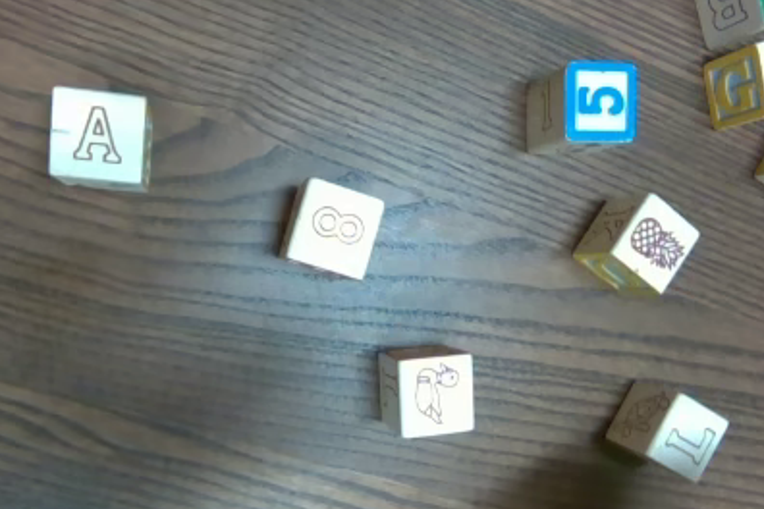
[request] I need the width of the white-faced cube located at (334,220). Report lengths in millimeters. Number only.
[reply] 31
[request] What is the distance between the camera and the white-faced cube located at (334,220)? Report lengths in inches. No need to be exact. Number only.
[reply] 9
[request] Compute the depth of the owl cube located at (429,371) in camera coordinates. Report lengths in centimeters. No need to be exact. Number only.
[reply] 24
